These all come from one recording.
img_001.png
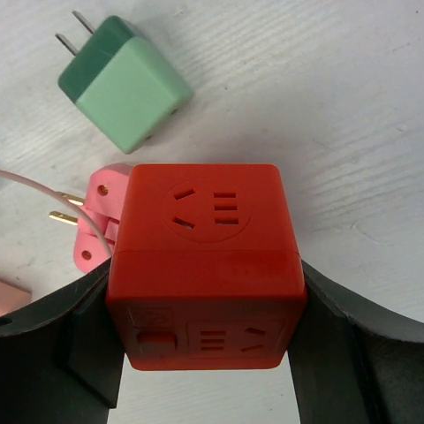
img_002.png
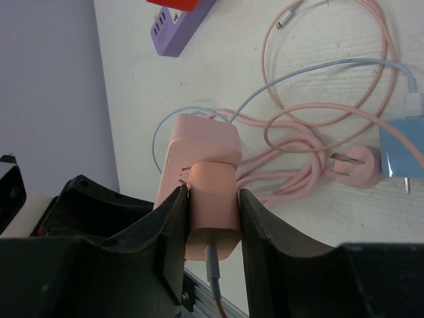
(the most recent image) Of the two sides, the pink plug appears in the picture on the right.
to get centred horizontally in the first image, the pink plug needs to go right.
